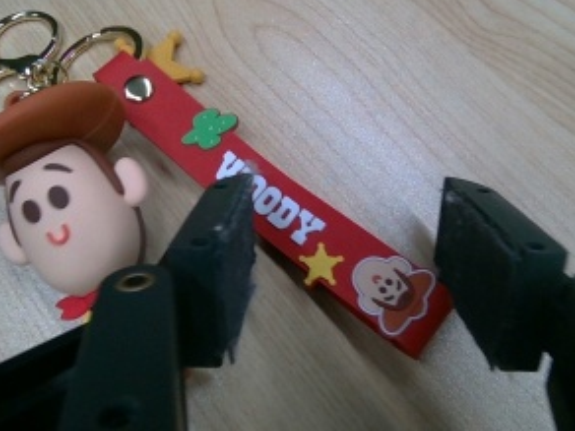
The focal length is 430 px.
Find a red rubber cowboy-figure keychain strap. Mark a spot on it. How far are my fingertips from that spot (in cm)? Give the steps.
Where the fingertips would meet: pixel (344, 227), depth ≈ 11.2 cm
Red rubber cowboy-figure keychain strap: pixel (390, 292), depth ≈ 9.5 cm
Ahead = object depth − fingertip depth = 9.5 − 11.2 = -1.7 cm
Right of the fingertips ≈ 0.9 cm
Down from the fingertips ≈ 1.3 cm
Distance = √(ahead² + right² + down²) = √((-1.7)² + 0.9² + 1.3²) = 2.3 cm
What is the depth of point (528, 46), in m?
0.13
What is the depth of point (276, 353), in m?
0.10
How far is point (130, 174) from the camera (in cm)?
9.4
